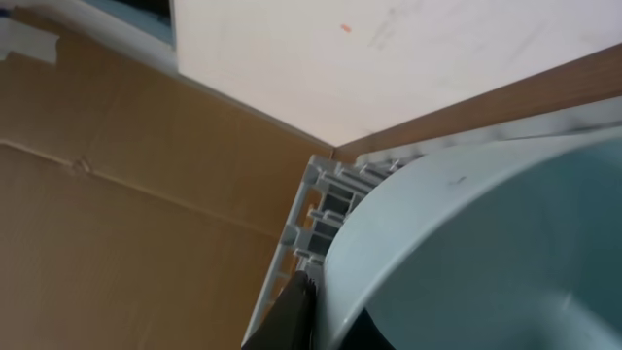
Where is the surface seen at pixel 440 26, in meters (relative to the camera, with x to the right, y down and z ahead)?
(0.111, -0.130, 0.274)

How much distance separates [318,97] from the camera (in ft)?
1.591

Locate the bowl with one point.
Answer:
(466, 243)

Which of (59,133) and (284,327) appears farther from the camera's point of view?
(59,133)

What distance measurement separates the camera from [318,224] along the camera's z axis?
1.501 feet

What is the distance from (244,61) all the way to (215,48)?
4.5 centimetres

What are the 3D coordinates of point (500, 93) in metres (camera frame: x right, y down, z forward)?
(0.190, -0.083, 0.319)

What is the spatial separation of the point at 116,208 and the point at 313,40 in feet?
1.415

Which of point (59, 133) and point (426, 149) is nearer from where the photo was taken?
point (426, 149)

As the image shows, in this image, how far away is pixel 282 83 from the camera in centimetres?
48.0

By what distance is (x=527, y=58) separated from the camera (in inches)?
10.81

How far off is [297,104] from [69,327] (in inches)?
20.35

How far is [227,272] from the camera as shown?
0.590 m

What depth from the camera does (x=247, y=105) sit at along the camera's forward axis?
615 millimetres

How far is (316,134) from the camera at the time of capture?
2.098ft

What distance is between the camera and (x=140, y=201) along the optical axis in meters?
0.544

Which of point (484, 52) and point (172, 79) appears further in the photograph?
point (172, 79)

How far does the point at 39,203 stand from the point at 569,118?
0.677 m
